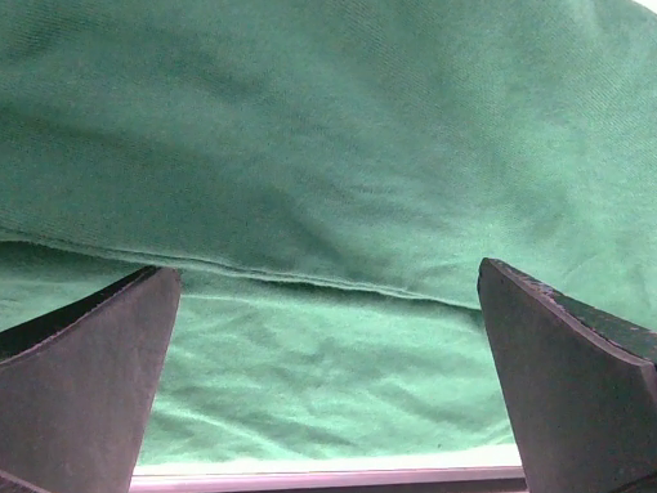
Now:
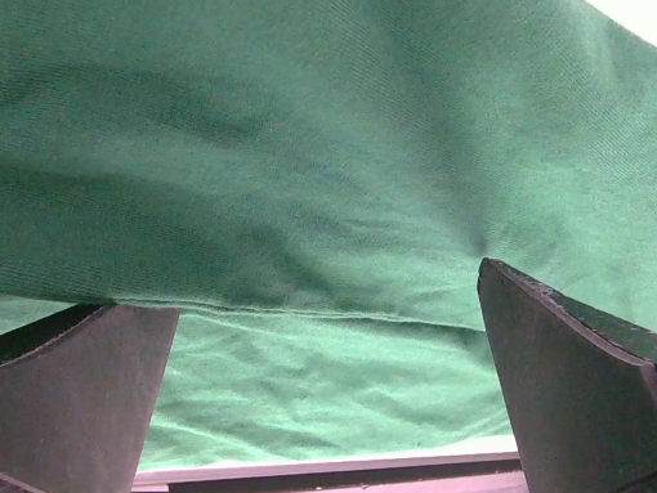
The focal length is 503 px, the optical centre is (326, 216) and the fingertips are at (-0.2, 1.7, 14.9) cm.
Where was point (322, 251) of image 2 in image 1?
[329, 218]
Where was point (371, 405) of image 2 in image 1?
[387, 398]
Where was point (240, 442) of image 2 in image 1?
[255, 434]
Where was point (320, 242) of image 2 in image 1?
[326, 208]
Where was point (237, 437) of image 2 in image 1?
[252, 428]
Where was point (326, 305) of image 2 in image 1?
[336, 272]
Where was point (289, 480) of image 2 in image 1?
out of view
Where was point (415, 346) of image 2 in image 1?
[427, 326]
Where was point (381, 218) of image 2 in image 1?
[384, 183]
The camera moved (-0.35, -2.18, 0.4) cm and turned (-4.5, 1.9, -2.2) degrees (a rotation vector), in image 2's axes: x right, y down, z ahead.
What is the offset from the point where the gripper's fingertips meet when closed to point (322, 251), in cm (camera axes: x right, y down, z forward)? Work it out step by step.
Match in image 1: (329, 218)
Lens distortion: small
Corrected for the turn = (329, 218) rotated by (4.5, -1.9, 2.2) degrees = (313, 178)
Disparity in y = 178 - 251 = -73 px
Pixels from centre = 178 - 216 = -38 px
Depth = (focal length · move down - pixels from centre · move ahead) / disparity = (503 · (-2.18) - (-38) · 0.4) / (-73) = (-1096.54 - (-15.2)) / (-73) = -1081.34 / (-73) = 14.8 cm
Right of the camera = (x - centre x) · depth / focal length = (322 - 326) · 14.8 / 503 = -0.1 cm
Down from the camera = (y - centre y) · depth / focal length = (251 - 216) · 14.8 / 503 = 1.0 cm
From the fingertips = (right, down, depth) - fingertips = (-0.1, 1.0, 14.8) - (-0.2, 1.7, 14.9) = (0.1, -0.7, -0.1) cm
Between the fingers? yes
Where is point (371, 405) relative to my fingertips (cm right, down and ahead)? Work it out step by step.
Match in image 1: (387, 398)
Lens distortion: small
Corrected for the turn = (387, 398) rotated by (4.5, -1.9, 2.2) degrees = (363, 356)
Disparity in y = 356 - 405 = -49 px
Pixels from centre = 356 - 216 = 140 px
Depth = (focal length · move down - pixels from centre · move ahead) / disparity = (503 · (-2.18) - 140 · 0.4) / (-49) = (-1096.54 - 56) / (-49) = -1152.54 / (-49) = 23.5 cm
Right of the camera = (x - centre x) · depth / focal length = (371 - 326) · 23.5 / 503 = 2.1 cm
Down from the camera = (y - centre y) · depth / focal length = (405 - 216) · 23.5 / 503 = 8.8 cm
From the fingertips = (right, down, depth) - fingertips = (2.1, 8.8, 23.5) - (-0.2, 1.7, 14.9) = (2.3, 7.1, 8.6) cm
Between the fingers? no
